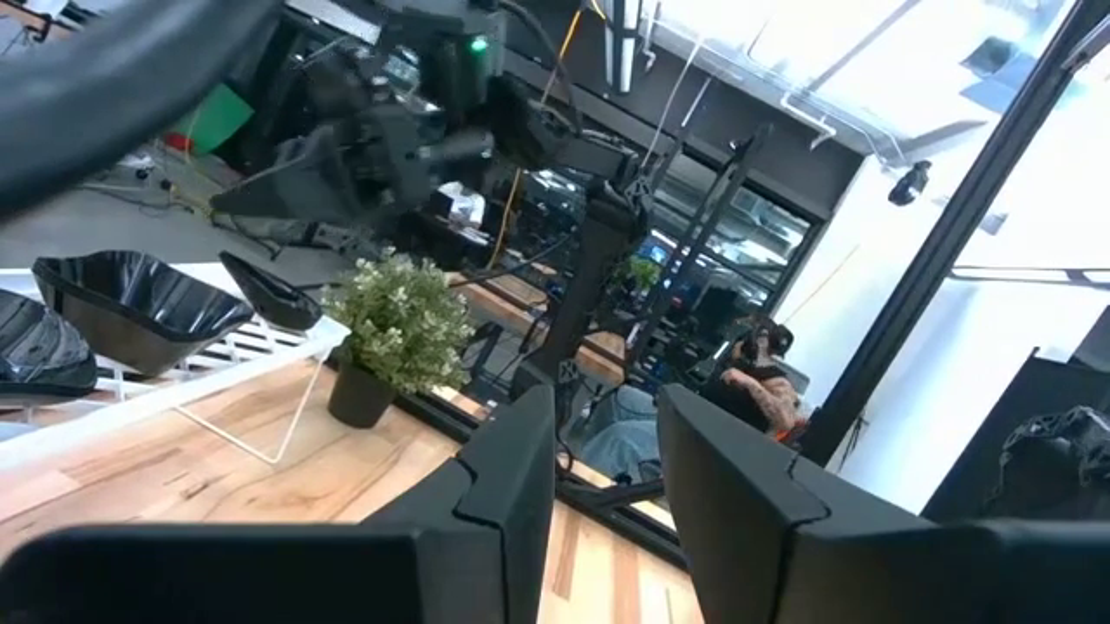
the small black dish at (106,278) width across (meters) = 0.10
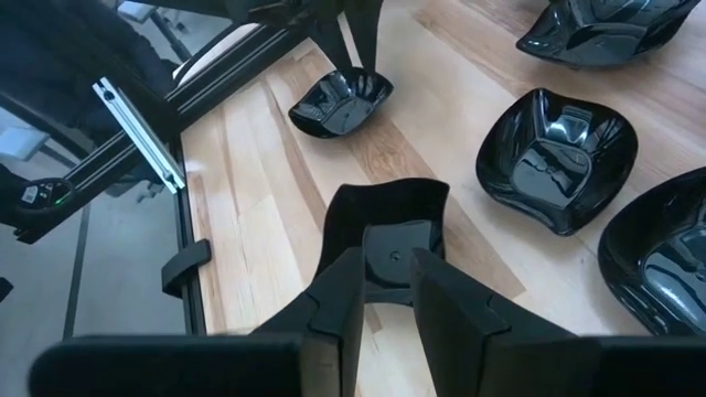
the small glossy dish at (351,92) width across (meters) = 0.08
